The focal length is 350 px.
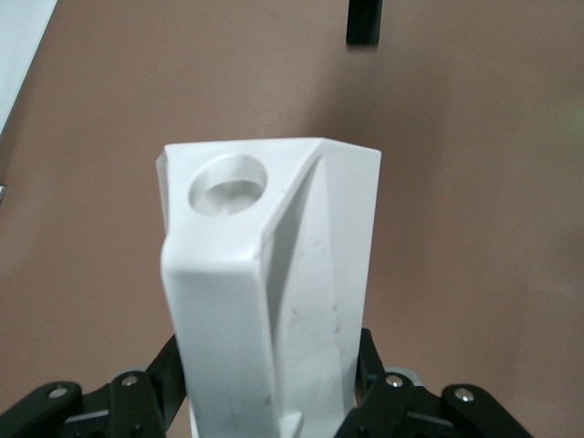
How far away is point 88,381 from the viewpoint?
49.5 cm

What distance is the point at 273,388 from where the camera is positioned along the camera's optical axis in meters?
0.100

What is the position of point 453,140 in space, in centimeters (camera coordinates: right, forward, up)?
(25.8, 57.3, 13.4)

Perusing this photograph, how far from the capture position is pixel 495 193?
56.2cm

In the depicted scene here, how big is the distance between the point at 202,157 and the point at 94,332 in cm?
51.2

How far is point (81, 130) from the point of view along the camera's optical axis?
1.815ft

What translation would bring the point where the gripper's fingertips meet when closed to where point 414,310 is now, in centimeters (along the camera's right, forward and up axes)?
(19.0, 36.4, -6.9)

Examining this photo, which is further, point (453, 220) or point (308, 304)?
point (453, 220)

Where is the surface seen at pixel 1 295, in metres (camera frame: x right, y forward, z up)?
(-0.426, 0.509, -0.105)

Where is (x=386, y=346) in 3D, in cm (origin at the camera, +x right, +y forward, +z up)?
(13.5, 51.8, -18.1)

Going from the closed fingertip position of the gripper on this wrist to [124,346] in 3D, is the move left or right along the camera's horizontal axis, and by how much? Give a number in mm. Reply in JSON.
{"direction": "left", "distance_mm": 234}

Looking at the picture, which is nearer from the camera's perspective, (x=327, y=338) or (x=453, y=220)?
(x=327, y=338)

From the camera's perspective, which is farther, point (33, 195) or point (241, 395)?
point (33, 195)

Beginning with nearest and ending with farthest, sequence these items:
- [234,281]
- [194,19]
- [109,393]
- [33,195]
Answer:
[234,281] < [109,393] < [33,195] < [194,19]

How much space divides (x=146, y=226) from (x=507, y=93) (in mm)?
628

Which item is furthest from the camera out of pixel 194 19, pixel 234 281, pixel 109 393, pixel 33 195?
pixel 194 19

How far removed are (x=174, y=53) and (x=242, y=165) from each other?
22.62 inches

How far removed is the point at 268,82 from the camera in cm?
57.8

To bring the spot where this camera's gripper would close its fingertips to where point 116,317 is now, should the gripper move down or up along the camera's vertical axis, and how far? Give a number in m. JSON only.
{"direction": "down", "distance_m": 0.075}

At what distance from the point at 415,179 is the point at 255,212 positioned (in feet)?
1.692

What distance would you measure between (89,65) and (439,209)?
1.998ft

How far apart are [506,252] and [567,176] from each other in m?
0.168

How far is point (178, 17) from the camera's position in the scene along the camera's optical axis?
0.591m

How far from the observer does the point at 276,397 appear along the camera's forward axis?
109 mm

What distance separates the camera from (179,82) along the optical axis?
1.878ft

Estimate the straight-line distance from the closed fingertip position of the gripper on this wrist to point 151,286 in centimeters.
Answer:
40.9

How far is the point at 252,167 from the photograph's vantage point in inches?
4.03
